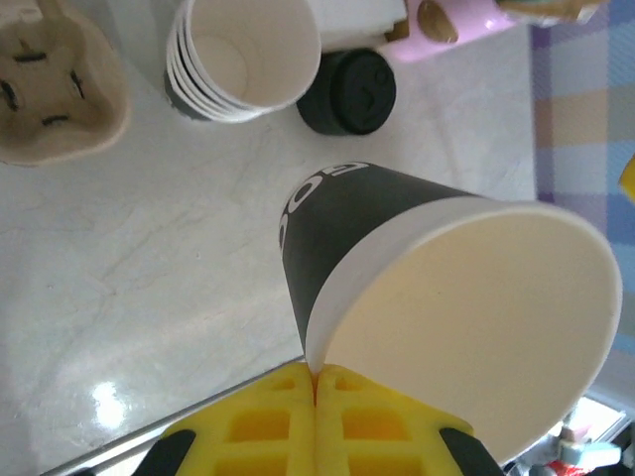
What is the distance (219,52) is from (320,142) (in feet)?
0.567

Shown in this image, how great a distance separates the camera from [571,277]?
0.106 metres

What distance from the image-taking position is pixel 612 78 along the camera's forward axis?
2.015 ft

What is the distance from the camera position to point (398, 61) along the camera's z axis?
1.671 feet

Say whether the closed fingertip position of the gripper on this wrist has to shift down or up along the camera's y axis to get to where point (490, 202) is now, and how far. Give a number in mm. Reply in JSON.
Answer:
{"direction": "up", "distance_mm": 43}

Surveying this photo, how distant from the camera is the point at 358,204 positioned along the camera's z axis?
0.366ft

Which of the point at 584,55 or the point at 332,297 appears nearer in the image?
the point at 332,297

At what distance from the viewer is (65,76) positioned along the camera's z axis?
1.005 ft

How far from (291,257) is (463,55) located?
56.7 centimetres

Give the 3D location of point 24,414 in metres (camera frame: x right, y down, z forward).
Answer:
(-0.268, 0.163, 0.360)

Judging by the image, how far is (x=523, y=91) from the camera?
25.16 inches

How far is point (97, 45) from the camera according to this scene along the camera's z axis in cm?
27.9

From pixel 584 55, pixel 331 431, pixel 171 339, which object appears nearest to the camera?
pixel 331 431

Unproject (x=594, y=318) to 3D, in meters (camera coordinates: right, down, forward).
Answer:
(0.077, 0.022, 0.105)

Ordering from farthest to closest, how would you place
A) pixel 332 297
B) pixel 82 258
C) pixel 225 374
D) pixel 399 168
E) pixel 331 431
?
pixel 399 168 → pixel 225 374 → pixel 82 258 → pixel 332 297 → pixel 331 431

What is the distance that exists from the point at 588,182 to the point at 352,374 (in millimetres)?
781

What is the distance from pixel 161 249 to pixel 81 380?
5.84 inches

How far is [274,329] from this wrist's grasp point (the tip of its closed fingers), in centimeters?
39.1

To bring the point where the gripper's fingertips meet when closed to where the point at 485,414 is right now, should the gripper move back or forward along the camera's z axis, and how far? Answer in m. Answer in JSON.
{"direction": "forward", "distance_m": 0.031}

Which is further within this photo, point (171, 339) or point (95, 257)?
point (171, 339)

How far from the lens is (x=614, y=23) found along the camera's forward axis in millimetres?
594

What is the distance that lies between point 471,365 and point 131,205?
0.347 metres

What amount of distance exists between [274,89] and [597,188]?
25.69 inches

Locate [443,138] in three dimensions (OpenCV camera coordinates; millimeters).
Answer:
(191, -147, 565)

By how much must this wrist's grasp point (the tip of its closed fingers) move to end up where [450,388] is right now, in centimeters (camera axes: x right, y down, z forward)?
(4.7, 1.6, 3.9)

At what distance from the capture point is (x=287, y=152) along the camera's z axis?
1.480 ft

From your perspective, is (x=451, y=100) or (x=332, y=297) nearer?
(x=332, y=297)
